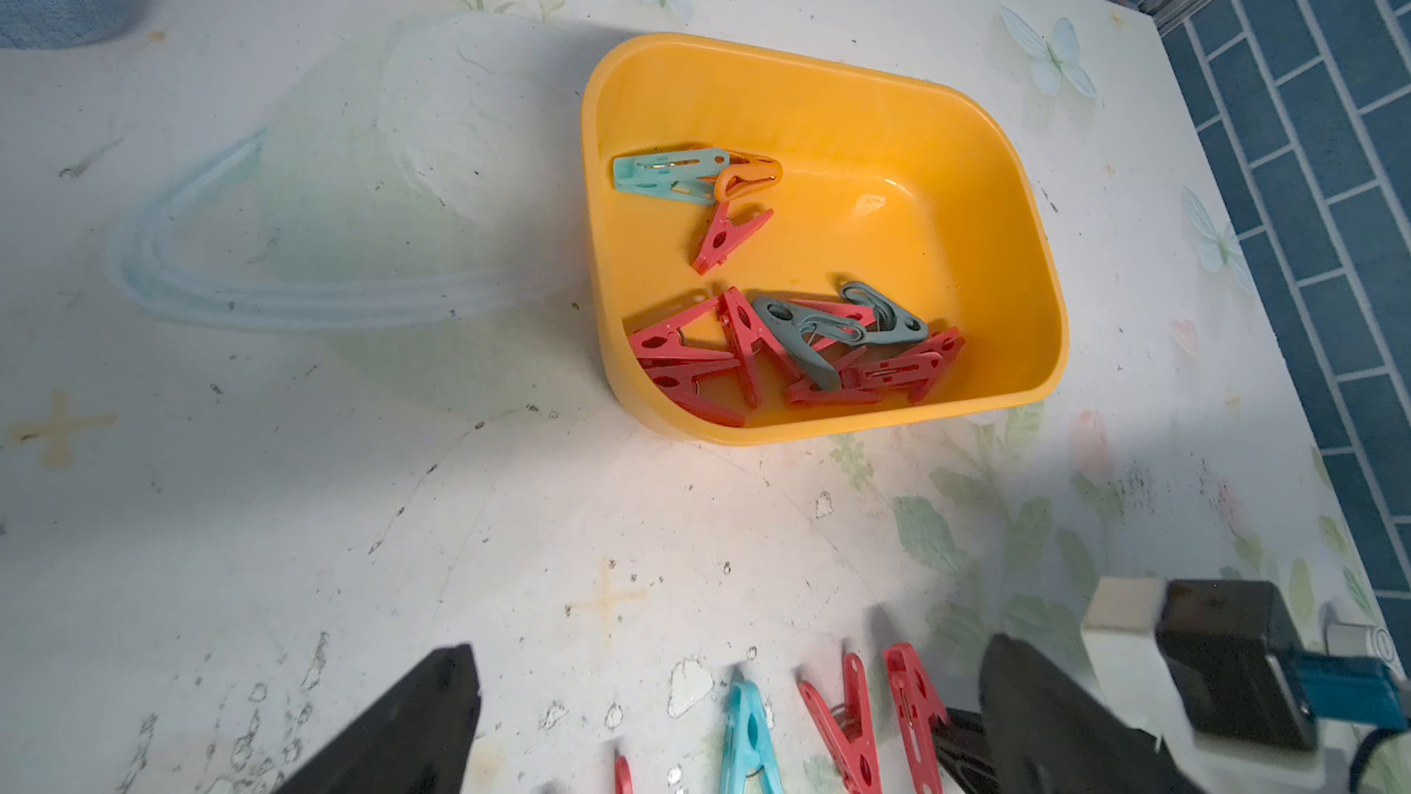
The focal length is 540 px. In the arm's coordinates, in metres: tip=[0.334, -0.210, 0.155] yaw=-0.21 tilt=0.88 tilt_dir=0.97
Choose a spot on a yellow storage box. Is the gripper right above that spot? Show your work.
Yellow storage box: pixel (807, 86)
Where the gripper would land: (578, 588)
Gap right in the image ≈ 0.085 m
Gap up in the image ≈ 0.222 m
Image right, in the arm's axes = (cos(yaw), sin(yaw)) = (cos(-0.21), sin(-0.21)) = (0.978, -0.208)
Image up, in the arm's axes = (-sin(yaw), cos(yaw)) = (0.208, 0.978)
Move = gap right * image right + gap up * image up = 0.085 * (0.978, -0.208) + 0.222 * (0.208, 0.978) = (0.129, 0.199) m
Target = tip + move = (0.334, -0.210) + (0.129, 0.199) = (0.463, -0.011) m
Length of the move = sqrt(0.129^2 + 0.199^2) = 0.237 m
Lined up (within 0.02 m)? 0.237 >= 0.02, so no
